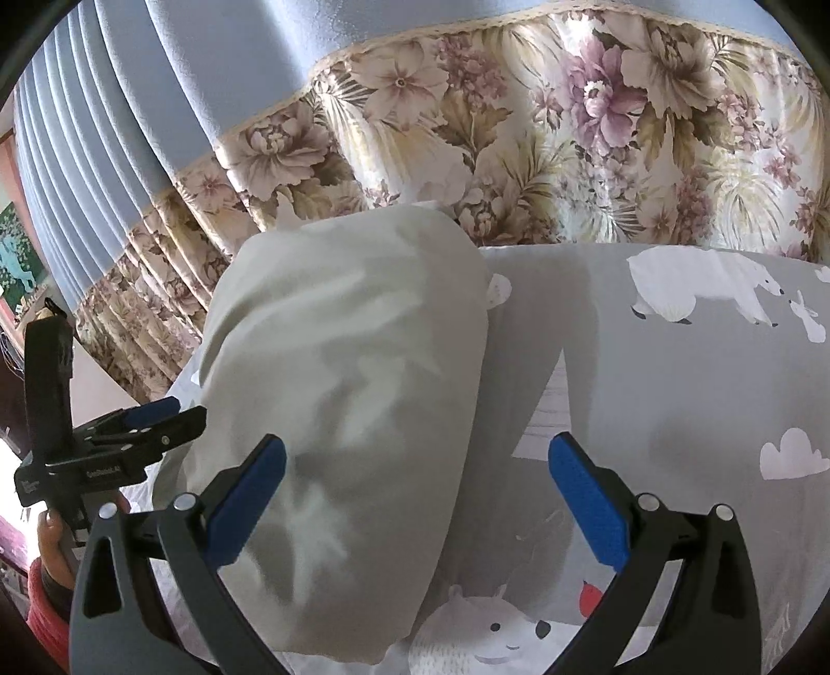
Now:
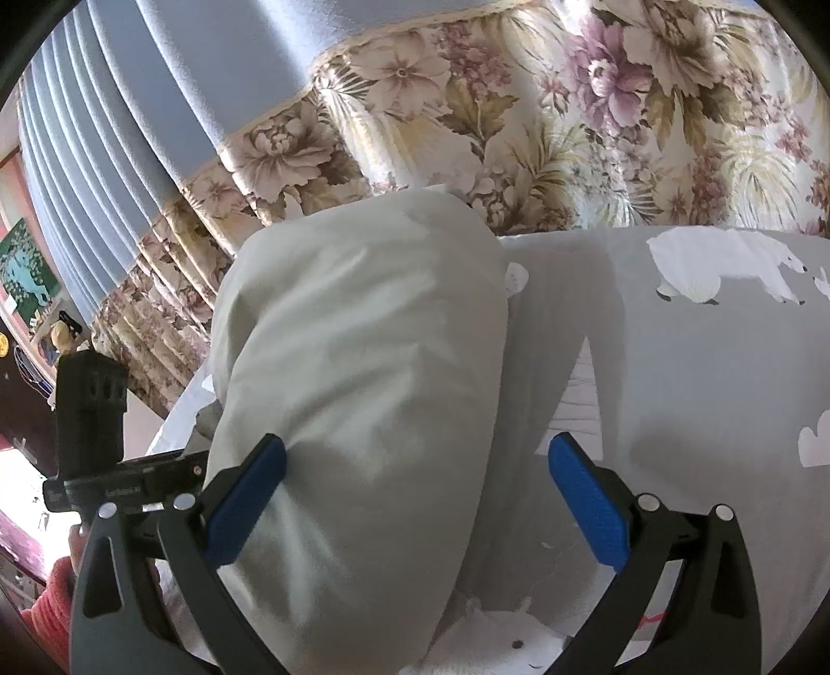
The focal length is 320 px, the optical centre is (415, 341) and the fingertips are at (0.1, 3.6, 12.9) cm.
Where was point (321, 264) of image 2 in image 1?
[316, 275]
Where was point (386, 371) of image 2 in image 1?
[377, 377]
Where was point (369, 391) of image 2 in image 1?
[361, 394]
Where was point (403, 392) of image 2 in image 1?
[394, 397]
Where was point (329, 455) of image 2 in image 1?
[324, 453]
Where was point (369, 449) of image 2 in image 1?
[362, 448]
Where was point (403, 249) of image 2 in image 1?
[393, 265]
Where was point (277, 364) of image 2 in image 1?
[272, 366]
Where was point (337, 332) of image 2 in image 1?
[331, 340]
